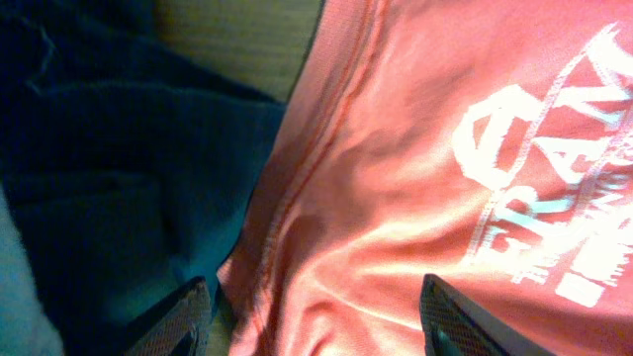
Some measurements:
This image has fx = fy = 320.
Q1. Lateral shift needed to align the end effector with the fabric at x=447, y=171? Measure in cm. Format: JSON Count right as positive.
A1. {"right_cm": 5.4}

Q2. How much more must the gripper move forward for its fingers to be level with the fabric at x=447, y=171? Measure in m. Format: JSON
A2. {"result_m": 0.048}

